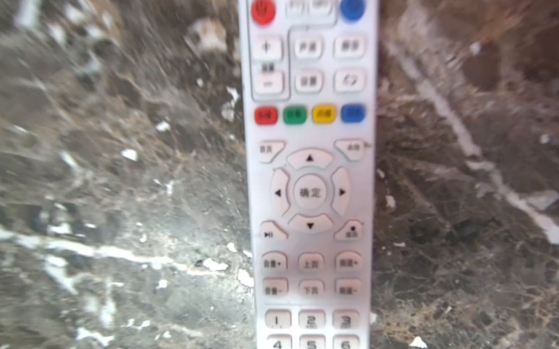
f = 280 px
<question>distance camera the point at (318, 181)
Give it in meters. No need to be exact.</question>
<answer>Close to 0.11m.</answer>
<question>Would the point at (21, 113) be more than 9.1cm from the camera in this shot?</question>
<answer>yes</answer>
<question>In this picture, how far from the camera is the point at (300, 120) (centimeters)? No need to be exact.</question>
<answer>Its depth is about 11cm.</answer>
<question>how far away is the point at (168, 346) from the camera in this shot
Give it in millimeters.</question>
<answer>The depth is 143mm.</answer>
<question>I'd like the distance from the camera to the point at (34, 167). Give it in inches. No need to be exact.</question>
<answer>Its depth is about 6in.</answer>
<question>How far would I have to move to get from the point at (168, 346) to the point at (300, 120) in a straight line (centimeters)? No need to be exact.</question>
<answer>It's about 13cm.</answer>
